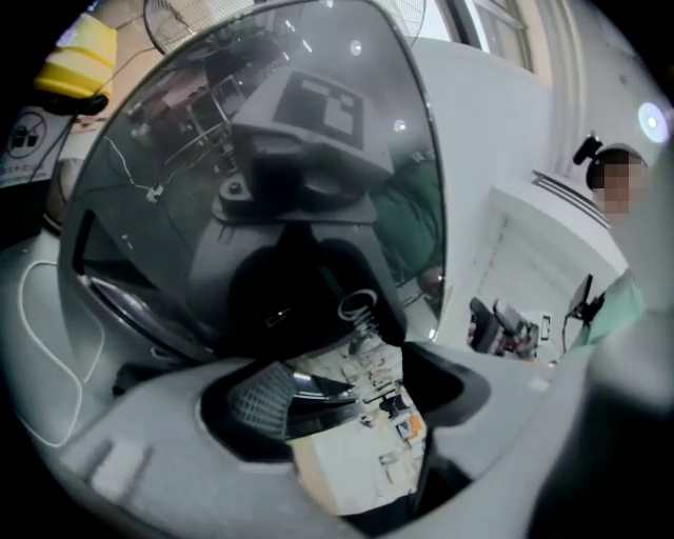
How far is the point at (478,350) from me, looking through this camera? approximately 8.1 inches
